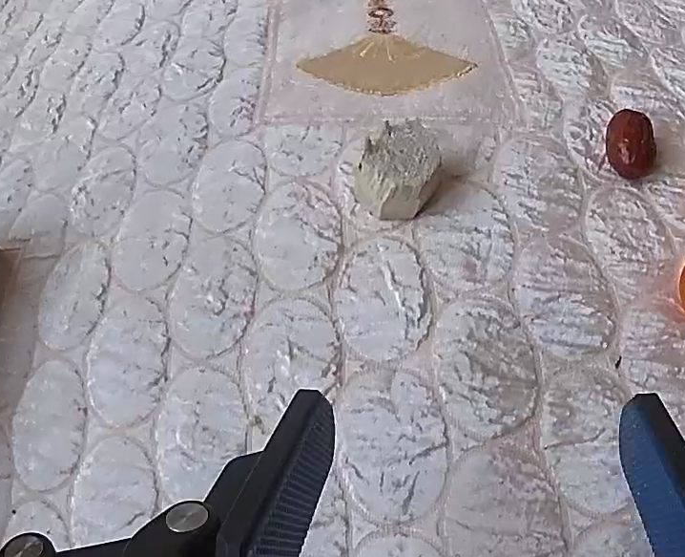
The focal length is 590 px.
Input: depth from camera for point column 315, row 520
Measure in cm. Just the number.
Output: 14.9
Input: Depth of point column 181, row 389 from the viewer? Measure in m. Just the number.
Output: 0.175
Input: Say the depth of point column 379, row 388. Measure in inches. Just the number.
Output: 6.5
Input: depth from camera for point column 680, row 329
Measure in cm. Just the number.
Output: 16.3
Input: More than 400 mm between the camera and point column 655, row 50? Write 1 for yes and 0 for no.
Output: 0
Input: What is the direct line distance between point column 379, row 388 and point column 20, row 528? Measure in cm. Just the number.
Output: 12.5
